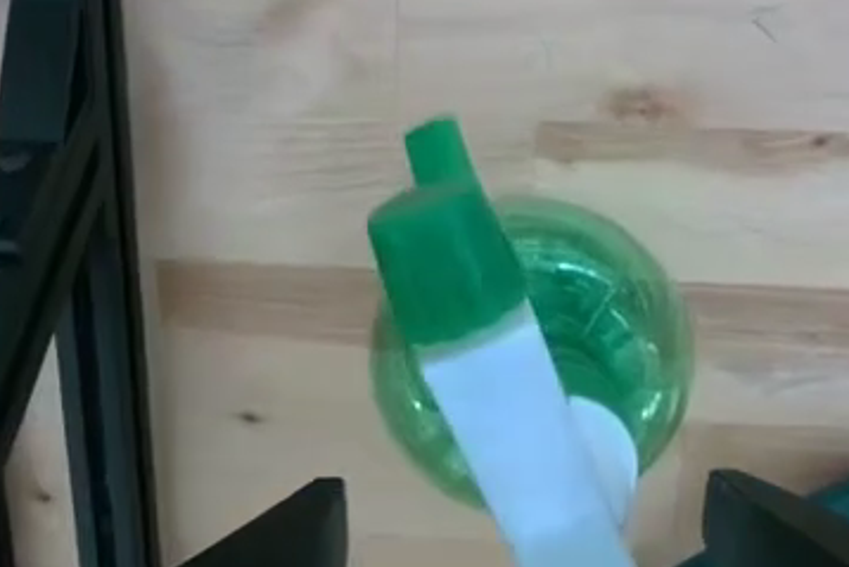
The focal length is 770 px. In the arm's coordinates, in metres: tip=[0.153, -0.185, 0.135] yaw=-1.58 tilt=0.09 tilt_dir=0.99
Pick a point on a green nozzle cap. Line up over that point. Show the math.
Green nozzle cap: pixel (435, 309)
Going straight down, the gripper lands at: (515, 287)
Gap right in the image ≈ -0.010 m
Gap up in the image ≈ 0.030 m (as if seen from straight overhead; perspective puts the point's pixel below the landing spot)
Image right, in the arm's axes = (cos(yaw), sin(yaw)) = (cos(-1.58), sin(-1.58)) = (-0.009, -1.000)
Image up, in the arm's axes = (-sin(yaw), cos(yaw)) = (1.000, -0.009)
Move = gap right × image right + gap up × image up = -0.010 × (-0.009, -1.000) + 0.030 × (1.000, -0.009) = (0.030, 0.010) m
New position = tip + move = (0.153, -0.185) + (0.030, 0.010) = (0.183, -0.175) m
Distance to move = √(0.030² + 0.010²) = 0.032 m
Lined up before moving (within 0.02 m)? 0.032 ≥ 0.02, so no
